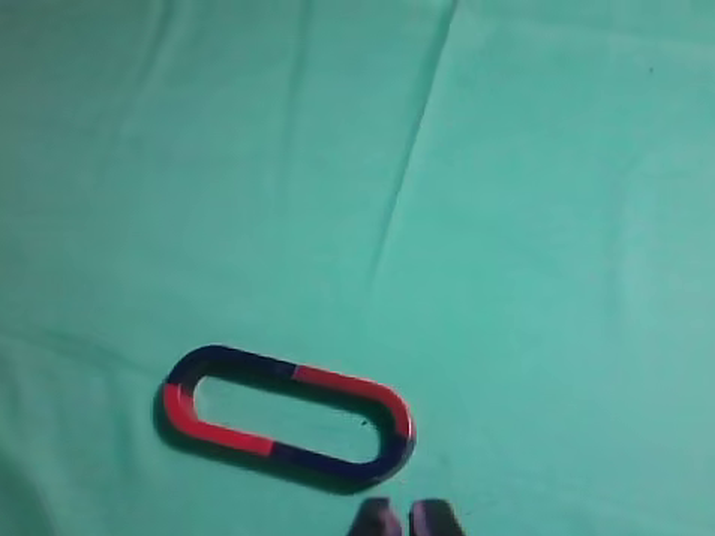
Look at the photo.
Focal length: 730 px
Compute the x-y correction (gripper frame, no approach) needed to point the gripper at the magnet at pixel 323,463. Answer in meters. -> Left 0.041 meters and down 0.183 meters.
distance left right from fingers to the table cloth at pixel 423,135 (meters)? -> Right 0.026 meters.
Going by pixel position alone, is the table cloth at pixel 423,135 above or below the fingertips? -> Above.
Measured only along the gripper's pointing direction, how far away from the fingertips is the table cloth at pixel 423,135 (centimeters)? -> 42.9 centimeters.
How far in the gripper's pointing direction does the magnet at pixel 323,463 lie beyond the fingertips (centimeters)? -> 27.3 centimeters.
